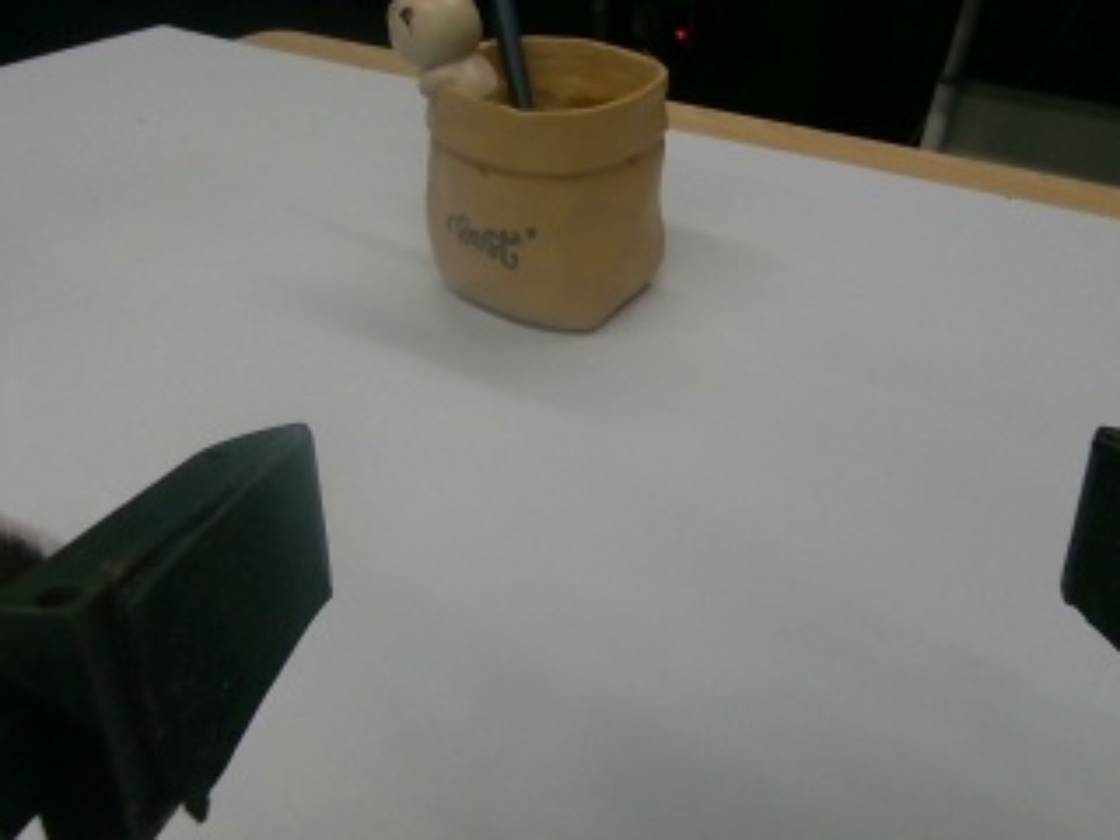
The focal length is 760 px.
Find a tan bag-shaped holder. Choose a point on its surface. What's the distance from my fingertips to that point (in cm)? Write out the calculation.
Where the fingertips would meet: at (684, 478), depth ≈ 11.2 cm
Tan bag-shaped holder: at (547, 173), depth ≈ 22.4 cm
Forward = object depth - fingertip depth = 22.4 - 11.2 = 11.2 cm
Right of the fingertips ≈ -3.1 cm
Down from the fingertips ≈ -8.2 cm
Straight-line distance = √(forward² + right² + down²) = √(11.2² + (-3.1)² + (-8.2)²) = 14.2 cm
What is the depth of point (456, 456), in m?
0.219
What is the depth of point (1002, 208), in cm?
34.0
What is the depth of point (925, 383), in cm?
24.3
